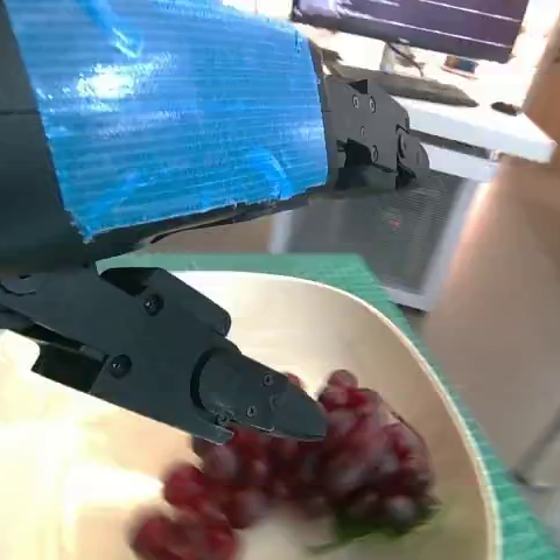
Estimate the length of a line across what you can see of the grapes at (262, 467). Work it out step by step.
Physical size ≈ 13.1 cm
Edges: (163, 484), (425, 442)
Size in the image = sqrt((425 - 163)^2 + (484 - 442)^2) = 265 px
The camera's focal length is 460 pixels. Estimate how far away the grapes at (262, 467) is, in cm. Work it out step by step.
Distance from the camera = focal length * physical size / size in the image = 460 * 13.1 / 265 = 22.7 cm
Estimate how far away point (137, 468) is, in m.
0.236
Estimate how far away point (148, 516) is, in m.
0.194
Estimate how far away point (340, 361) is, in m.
0.315
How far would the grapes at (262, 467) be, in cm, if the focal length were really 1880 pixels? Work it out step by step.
Distance from the camera = focal length * physical size / size in the image = 1880 * 13.1 / 265 = 92.9 cm
